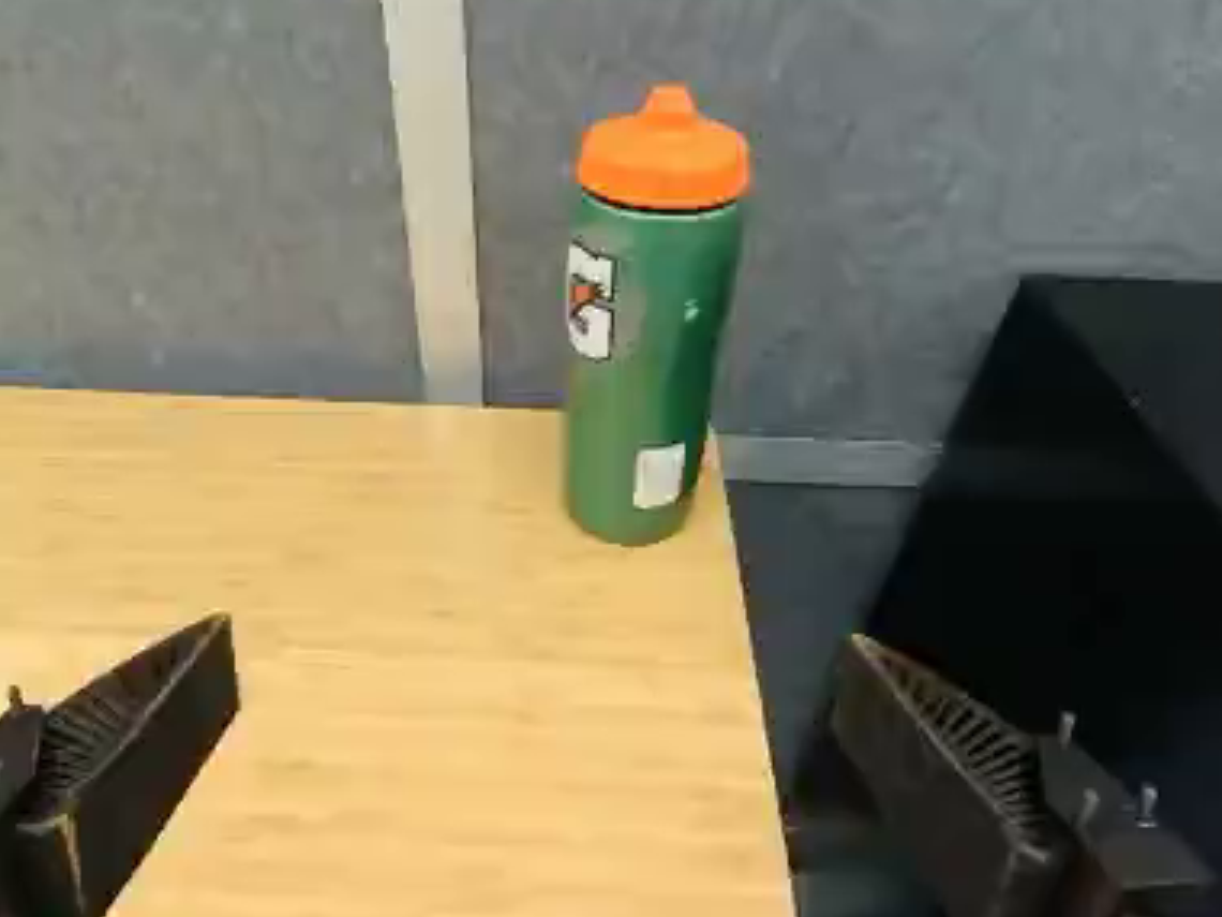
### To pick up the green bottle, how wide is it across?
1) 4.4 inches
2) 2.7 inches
2

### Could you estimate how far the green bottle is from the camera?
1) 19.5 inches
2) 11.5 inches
2

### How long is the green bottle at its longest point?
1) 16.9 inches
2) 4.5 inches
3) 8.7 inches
3

